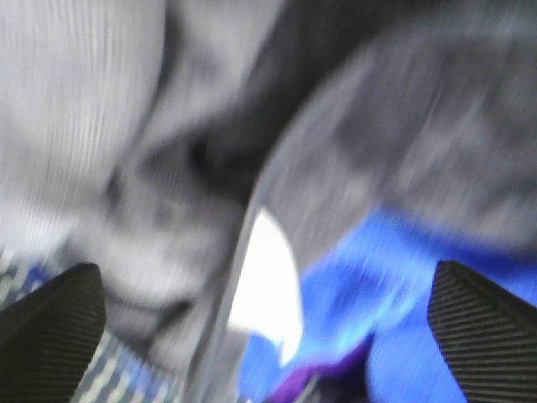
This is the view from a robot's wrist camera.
1. Relative to the pale grey cloth at (59, 126), is steering to the left a move toward or away from it?
A. away from
B. toward
B
2. Would a small pan to the left move the dark charcoal-grey towel at (403, 143) closer to the edge of the picture?
A. yes
B. no
A
3. Would the horizontal pixel coordinate of the centre be smaller than that of the pale grey cloth at (59, 126)?
A. yes
B. no
B
